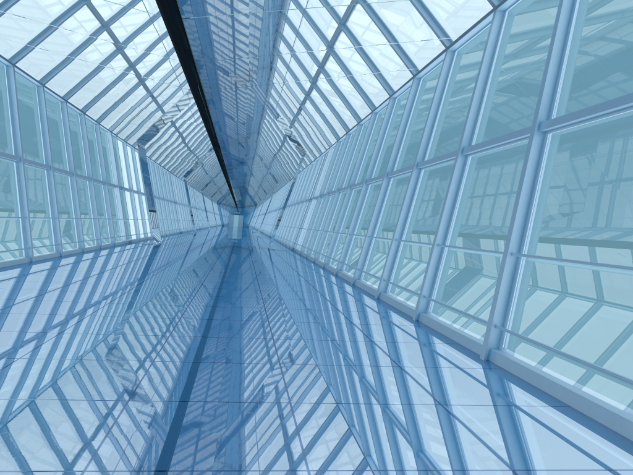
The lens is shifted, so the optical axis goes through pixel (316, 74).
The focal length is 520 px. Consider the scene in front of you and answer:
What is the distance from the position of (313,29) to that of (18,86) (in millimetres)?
31097

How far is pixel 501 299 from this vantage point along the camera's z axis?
4966 mm

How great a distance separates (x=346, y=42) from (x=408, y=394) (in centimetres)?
577

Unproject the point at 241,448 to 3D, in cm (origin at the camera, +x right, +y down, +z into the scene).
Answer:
(-38, 190, 266)

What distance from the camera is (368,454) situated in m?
2.66

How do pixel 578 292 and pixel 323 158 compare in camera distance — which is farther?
pixel 578 292

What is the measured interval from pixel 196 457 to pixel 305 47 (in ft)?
21.4

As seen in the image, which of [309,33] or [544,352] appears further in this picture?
[544,352]

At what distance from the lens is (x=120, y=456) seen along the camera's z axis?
250 centimetres

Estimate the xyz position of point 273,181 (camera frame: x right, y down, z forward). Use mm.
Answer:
(-3324, 8290, 40496)

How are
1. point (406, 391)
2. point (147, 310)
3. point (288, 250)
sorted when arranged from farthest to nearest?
point (288, 250) → point (147, 310) → point (406, 391)

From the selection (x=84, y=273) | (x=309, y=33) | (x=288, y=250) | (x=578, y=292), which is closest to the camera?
(x=309, y=33)

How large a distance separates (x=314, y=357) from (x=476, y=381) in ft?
4.46

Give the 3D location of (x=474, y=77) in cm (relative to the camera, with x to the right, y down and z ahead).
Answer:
(1096, 23, 3632)

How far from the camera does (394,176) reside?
35.7 ft

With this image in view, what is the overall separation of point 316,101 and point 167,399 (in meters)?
9.84

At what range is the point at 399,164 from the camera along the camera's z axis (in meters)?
26.8

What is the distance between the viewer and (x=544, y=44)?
4181 cm

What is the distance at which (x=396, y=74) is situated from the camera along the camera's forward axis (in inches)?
451

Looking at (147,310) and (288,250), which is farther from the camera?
(288,250)

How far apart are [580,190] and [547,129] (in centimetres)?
3700

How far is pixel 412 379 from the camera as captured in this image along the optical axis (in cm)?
405

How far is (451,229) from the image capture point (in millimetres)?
54224
